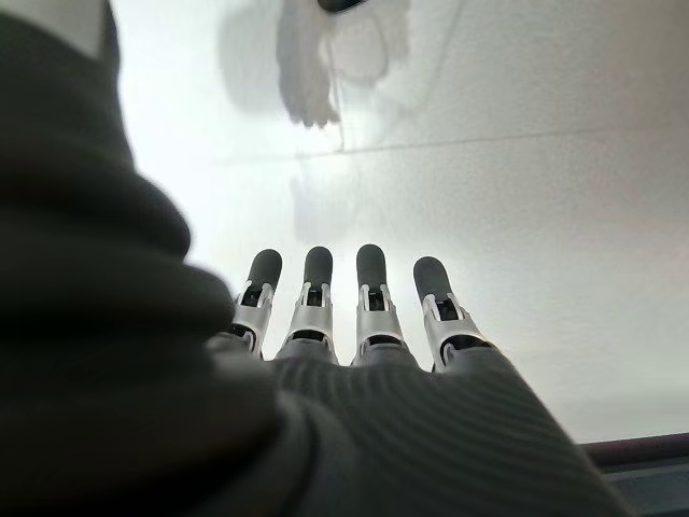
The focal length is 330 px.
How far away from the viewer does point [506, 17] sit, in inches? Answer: 21.4 inches
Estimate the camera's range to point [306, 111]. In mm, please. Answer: 576 millimeters
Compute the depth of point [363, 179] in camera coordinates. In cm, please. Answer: 61.7 centimeters
